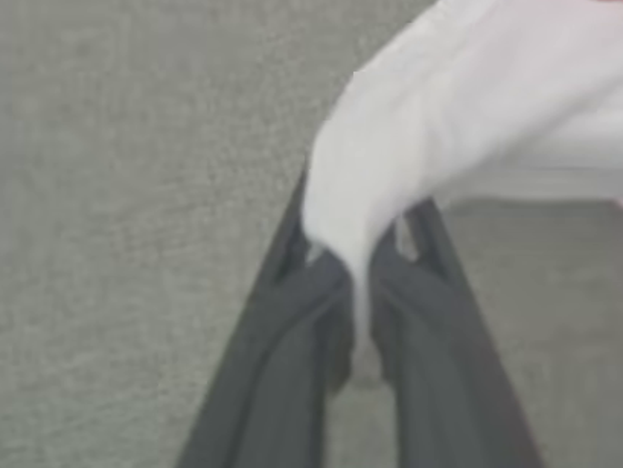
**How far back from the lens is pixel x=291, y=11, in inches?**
Approximately 9.2 in.

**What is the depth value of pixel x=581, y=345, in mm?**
The camera is 199 mm from pixel x=581, y=345.

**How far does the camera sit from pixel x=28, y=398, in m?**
I'd estimate 0.205 m.

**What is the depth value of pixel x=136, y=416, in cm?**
Looks like 20.2 cm.

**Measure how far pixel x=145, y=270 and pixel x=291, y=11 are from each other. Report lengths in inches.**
approx 3.6 in

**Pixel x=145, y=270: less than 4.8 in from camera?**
no

